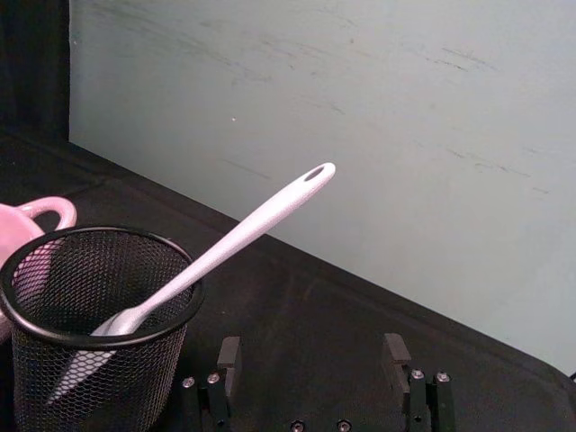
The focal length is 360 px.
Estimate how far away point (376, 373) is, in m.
0.323
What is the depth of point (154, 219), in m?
0.406
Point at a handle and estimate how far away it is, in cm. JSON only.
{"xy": [57, 204], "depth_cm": 26.0}
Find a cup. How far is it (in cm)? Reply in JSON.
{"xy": [19, 229], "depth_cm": 25.6}
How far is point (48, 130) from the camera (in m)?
0.835
